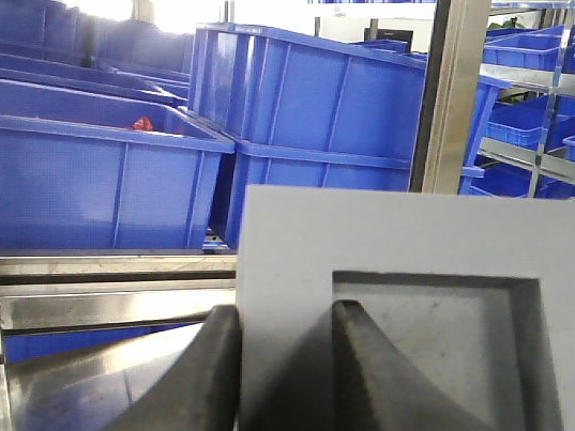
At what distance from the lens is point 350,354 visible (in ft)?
0.323

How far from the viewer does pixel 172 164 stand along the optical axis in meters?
0.702

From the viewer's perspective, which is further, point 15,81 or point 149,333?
point 15,81

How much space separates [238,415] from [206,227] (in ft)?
2.161

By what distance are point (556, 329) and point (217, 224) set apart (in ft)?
2.375

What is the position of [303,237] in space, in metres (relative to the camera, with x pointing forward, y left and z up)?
(0.123, -0.004, -0.005)

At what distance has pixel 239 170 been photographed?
2.530ft

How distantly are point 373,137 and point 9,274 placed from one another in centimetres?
53.9

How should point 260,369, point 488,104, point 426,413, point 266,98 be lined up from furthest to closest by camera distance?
1. point 488,104
2. point 266,98
3. point 260,369
4. point 426,413

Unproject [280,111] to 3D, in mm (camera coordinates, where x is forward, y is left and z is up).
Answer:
(753, 10, 149)

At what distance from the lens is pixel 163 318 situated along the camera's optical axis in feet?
2.205

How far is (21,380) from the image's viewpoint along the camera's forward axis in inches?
21.75

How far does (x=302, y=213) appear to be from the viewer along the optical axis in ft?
0.408

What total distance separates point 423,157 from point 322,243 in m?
0.692

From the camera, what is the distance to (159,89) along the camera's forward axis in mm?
1289

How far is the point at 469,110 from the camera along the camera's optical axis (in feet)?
2.502

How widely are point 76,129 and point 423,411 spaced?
2.026 ft

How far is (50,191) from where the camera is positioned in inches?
25.34

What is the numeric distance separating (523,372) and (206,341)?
78 mm

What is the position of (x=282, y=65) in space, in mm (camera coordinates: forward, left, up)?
(734, 7, 209)

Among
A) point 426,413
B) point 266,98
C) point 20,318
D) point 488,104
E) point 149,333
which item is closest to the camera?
point 426,413

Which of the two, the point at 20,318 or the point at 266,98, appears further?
the point at 266,98

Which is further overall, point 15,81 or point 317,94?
point 15,81
